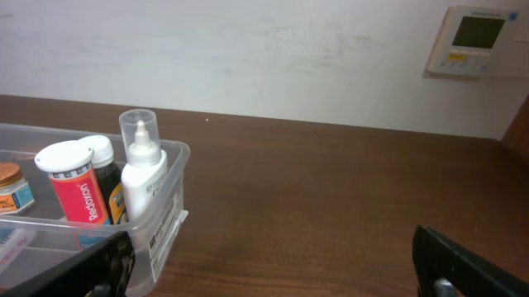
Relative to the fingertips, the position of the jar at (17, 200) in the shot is higher.
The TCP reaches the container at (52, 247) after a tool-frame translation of 173 millimetres left, 95 millimetres down and 92 millimetres forward.
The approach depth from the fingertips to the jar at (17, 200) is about 184 millimetres.
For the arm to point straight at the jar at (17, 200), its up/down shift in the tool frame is 116 millimetres down.
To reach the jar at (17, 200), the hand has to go left.
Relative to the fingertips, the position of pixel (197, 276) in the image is lower.
